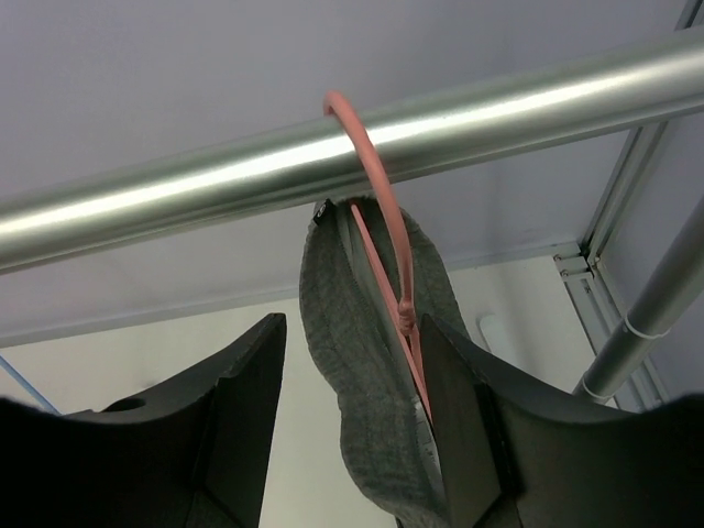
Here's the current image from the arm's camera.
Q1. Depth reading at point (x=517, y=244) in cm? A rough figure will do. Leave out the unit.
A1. 69

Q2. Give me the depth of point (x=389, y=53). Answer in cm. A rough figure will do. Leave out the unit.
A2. 41

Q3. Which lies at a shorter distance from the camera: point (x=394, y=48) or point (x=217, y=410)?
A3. point (x=217, y=410)

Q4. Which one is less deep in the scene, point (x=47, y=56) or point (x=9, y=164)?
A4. point (x=47, y=56)

